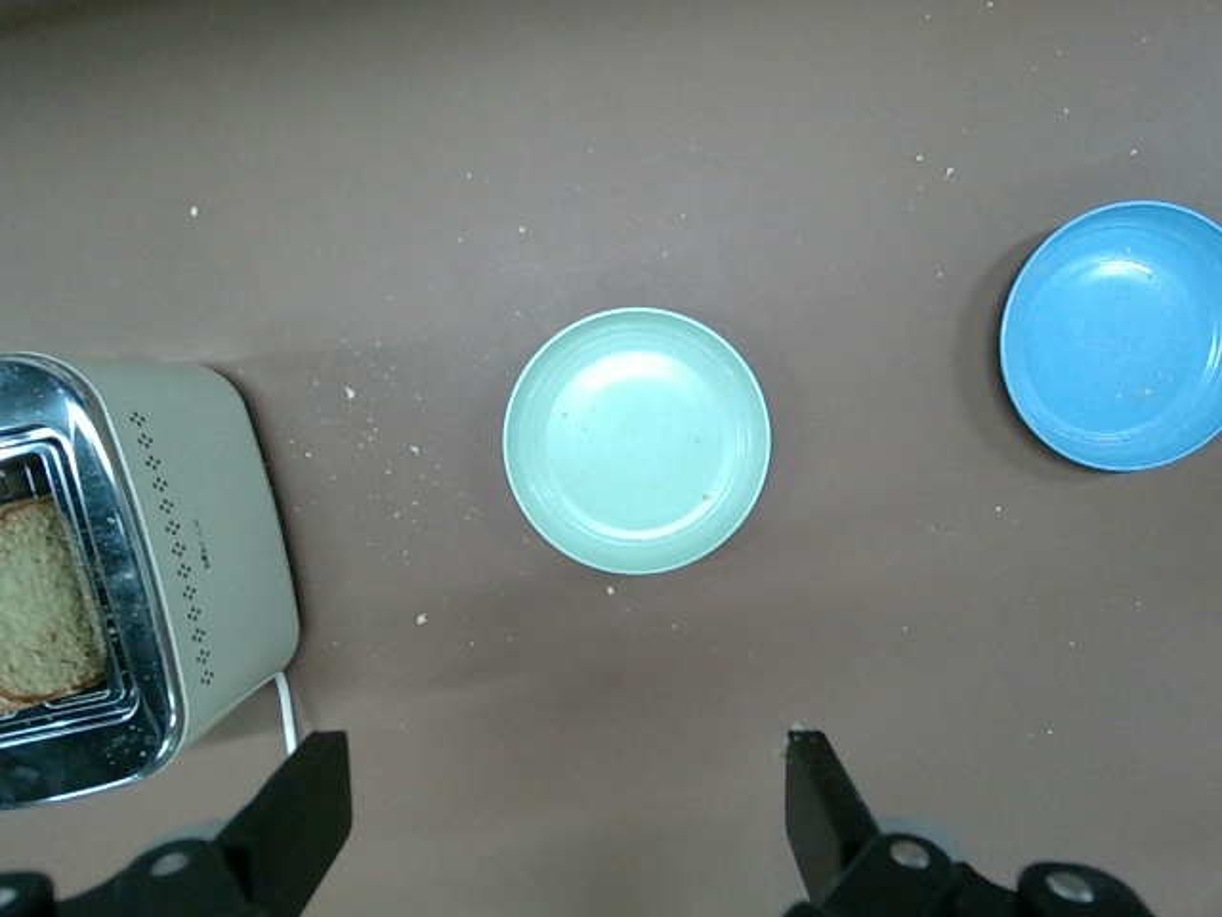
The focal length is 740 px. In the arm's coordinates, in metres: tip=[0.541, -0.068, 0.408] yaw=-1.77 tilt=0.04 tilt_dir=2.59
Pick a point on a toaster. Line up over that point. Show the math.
Toaster: pixel (142, 449)
Where the gripper would land: (611, 480)
Gap right in the image: about -0.265 m
Gap up in the image: about 0.045 m
Image right, in the arm's axes = (cos(yaw), sin(yaw)) = (cos(-1.77), sin(-1.77)) = (-0.198, -0.980)
Image up, in the arm's axes = (-sin(yaw), cos(yaw)) = (0.980, -0.198)
Move = gap right * image right + gap up * image up = -0.265 * (-0.198, -0.980) + 0.045 * (0.980, -0.198) = (0.097, 0.251) m
Target = tip + move = (0.541, -0.068) + (0.097, 0.251) = (0.638, 0.183) m
Distance to move = sqrt(0.097^2 + 0.251^2) = 0.269 m
Already lined up (within 0.02 m)? 0.269 >= 0.02, so no
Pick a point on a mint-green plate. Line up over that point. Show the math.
Mint-green plate: pixel (638, 438)
Where the gripper would land: (611, 480)
Gap right in the image: about 0.021 m
Gap up in the image: about 0.032 m
Image right, in the arm's axes = (cos(yaw), sin(yaw)) = (cos(-1.77), sin(-1.77)) = (-0.198, -0.980)
Image up, in the arm's axes = (-sin(yaw), cos(yaw)) = (0.980, -0.198)
Move = gap right * image right + gap up * image up = 0.021 * (-0.198, -0.980) + 0.032 * (0.980, -0.198) = (0.027, -0.027) m
Target = tip + move = (0.541, -0.068) + (0.027, -0.027) = (0.568, -0.095) m
Distance to move = sqrt(0.027^2 + (-0.027)^2) = 0.038 m
Already lined up (within 0.02 m)? 0.038 >= 0.02, so no
